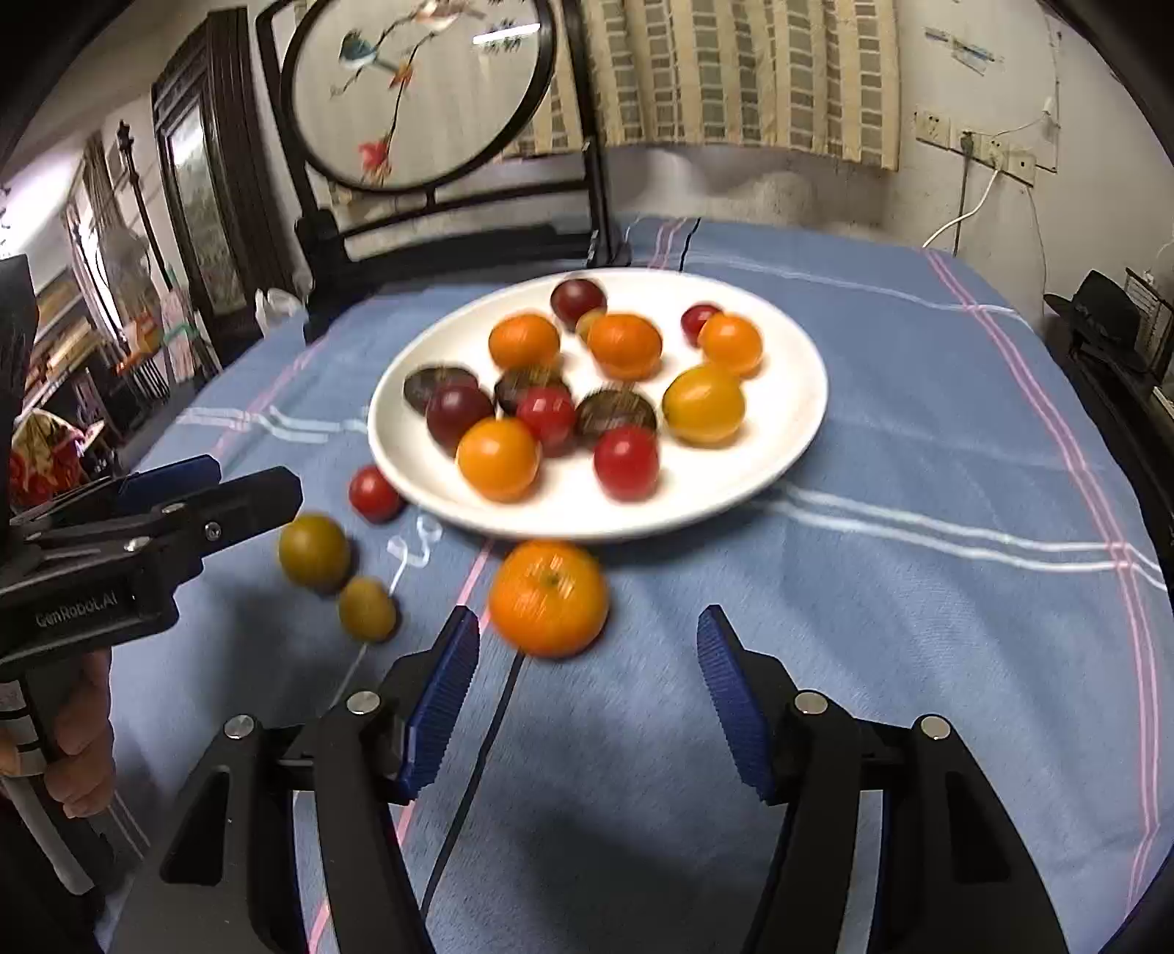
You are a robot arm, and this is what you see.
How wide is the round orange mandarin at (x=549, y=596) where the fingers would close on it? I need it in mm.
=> 42
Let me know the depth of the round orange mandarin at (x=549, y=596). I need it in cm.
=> 14.8
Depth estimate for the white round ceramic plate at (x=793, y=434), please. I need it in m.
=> 0.190
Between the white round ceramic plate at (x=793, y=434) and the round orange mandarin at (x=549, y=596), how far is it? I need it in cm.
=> 13.0
